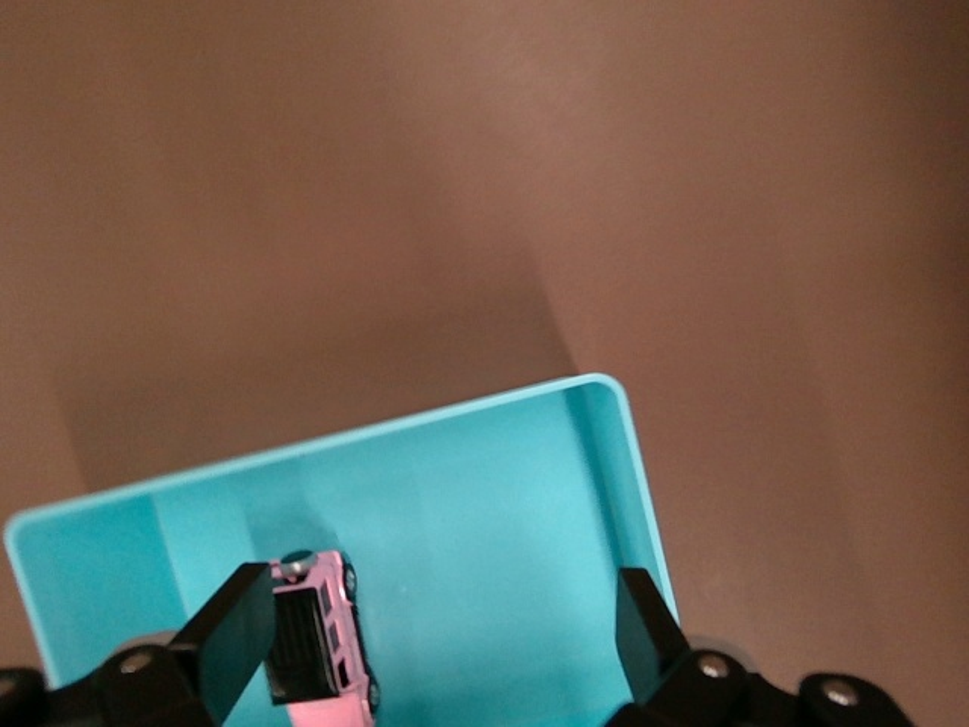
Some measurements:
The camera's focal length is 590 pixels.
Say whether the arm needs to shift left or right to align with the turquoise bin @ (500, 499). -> right
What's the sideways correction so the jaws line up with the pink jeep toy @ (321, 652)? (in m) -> left by 0.079 meters
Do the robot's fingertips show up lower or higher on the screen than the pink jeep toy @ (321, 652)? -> higher
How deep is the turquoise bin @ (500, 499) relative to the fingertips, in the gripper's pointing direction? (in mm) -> 201 millimeters
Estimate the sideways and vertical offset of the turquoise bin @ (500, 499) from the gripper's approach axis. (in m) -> right by 0.020 meters, down by 0.048 meters
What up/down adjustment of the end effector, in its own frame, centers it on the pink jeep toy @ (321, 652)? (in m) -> down by 0.114 meters
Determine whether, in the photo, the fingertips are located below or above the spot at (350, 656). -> above
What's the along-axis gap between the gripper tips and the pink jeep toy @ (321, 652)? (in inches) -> 5.6 inches
